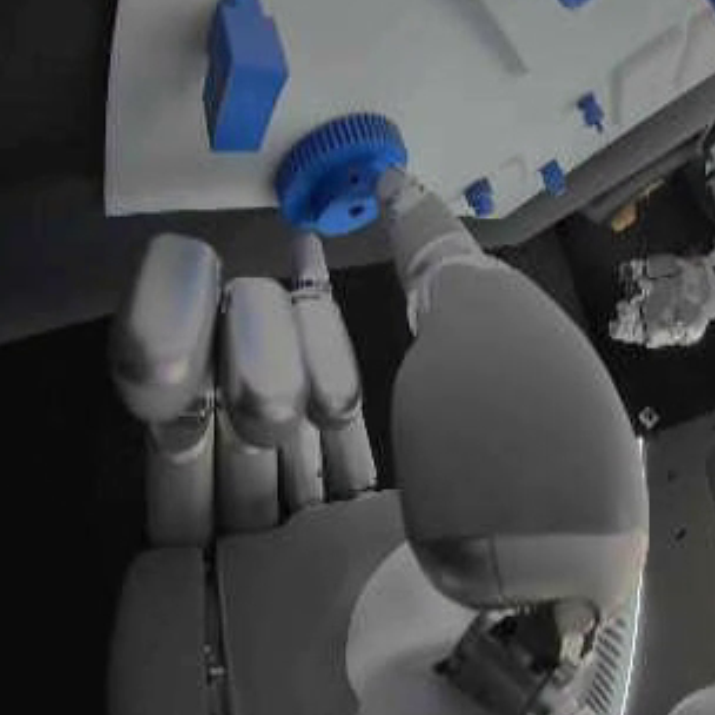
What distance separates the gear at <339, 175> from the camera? The depth is 11.5 centimetres.
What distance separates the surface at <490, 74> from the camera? The depth is 10.8 centimetres.
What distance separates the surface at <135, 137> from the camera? The depth is 7.7 centimetres.
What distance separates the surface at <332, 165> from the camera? The depth is 11.4 centimetres.
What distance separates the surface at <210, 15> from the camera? The depth is 5.6 centimetres.
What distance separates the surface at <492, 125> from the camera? The depth is 14.9 centimetres.
